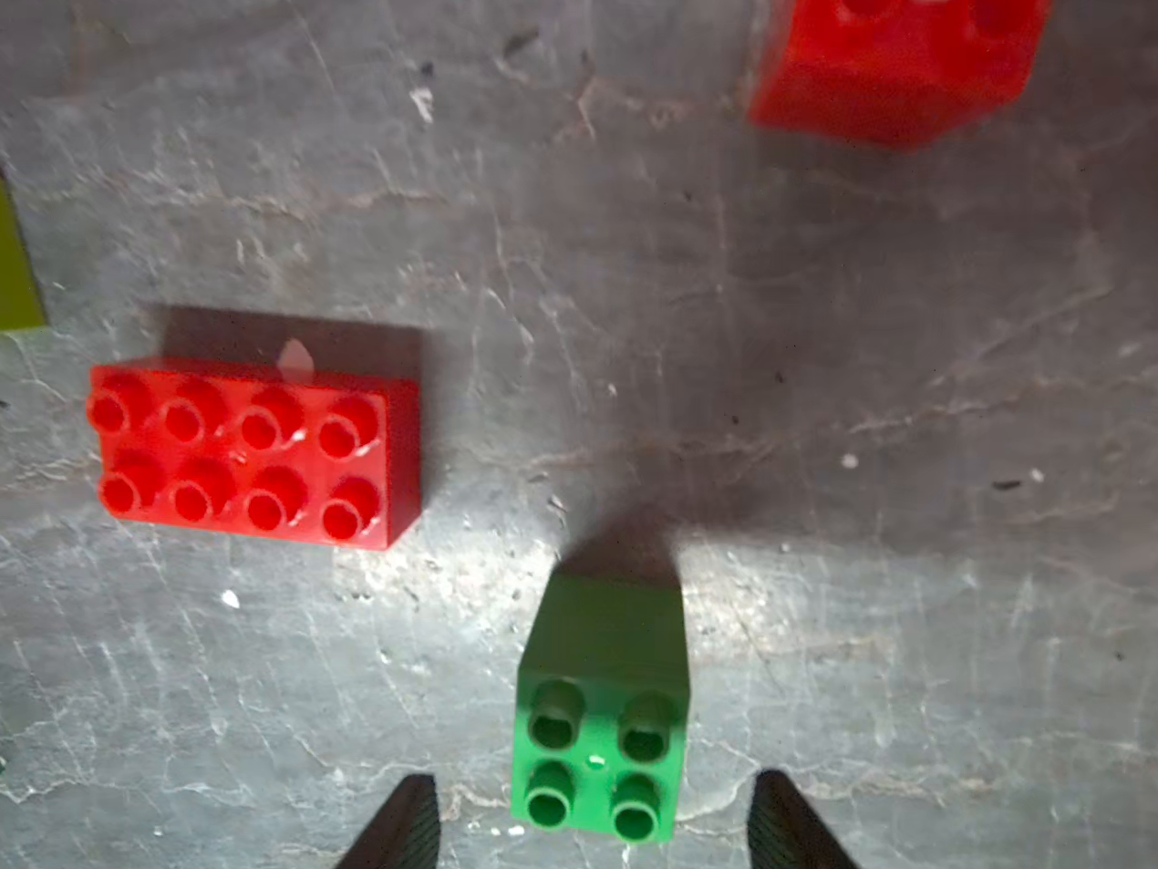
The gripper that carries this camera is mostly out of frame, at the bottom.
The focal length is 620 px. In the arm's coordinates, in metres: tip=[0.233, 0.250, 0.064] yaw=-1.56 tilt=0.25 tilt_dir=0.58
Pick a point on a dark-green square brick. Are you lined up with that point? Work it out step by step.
Dark-green square brick: at (596, 755)
Where the gripper would land: (605, 733)
Gap right in the picture ≈ -0.002 m
Gap up in the picture ≈ -0.005 m
Picture right, in the arm's axes = (cos(yaw), sin(yaw)) = (cos(-1.56), sin(-1.56)) = (0.011, -1.000)
Picture up, in the arm's axes = (-sin(yaw), cos(yaw)) = (1.000, 0.011)
Move = gap right × picture right + gap up × picture up = -0.002 × (0.011, -1.000) + (-0.005) × (1.000, 0.011) = (-0.005, 0.002) m
New position = tip + move = (0.233, 0.250) + (-0.005, 0.002) = (0.228, 0.252) m
Distance to move = √((-0.005)² + 0.002²) = 0.005 m
Lined up (within 0.02 m)? 0.005 < 0.02, so yes
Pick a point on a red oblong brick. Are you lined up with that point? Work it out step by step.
Red oblong brick: at (254, 453)
Where the gripper would land: (605, 733)
Gap right in the picture ≈ -0.074 m
Gap up in the picture ≈ 0.044 m
Picture right, in the arm's axes = (cos(yaw), sin(yaw)) = (cos(-1.56), sin(-1.56)) = (0.011, -1.000)
Picture up, in the arm's axes = (-sin(yaw), cos(yaw)) = (1.000, 0.011)
Move = gap right × picture right + gap up × picture up = -0.074 × (0.011, -1.000) + 0.044 × (1.000, 0.011) = (0.043, 0.074) m
New position = tip + move = (0.233, 0.250) + (0.043, 0.074) = (0.276, 0.324) m
Distance to move = √(0.043² + 0.074²) = 0.086 m
Lined up (within 0.02 m)? 0.086 ≥ 0.02, so no
